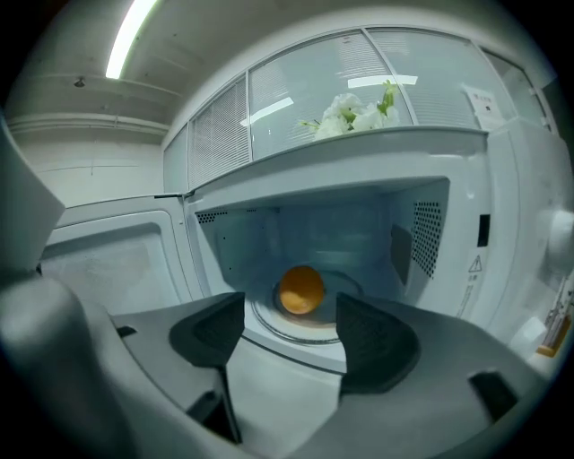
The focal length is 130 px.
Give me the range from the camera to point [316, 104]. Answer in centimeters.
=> 66.5 cm
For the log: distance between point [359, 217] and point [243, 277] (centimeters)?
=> 30.9 cm
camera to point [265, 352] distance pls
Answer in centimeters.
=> 16.4 cm
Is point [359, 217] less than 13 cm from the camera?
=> no
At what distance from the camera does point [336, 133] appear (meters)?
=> 0.143 m
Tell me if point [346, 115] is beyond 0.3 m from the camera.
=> no
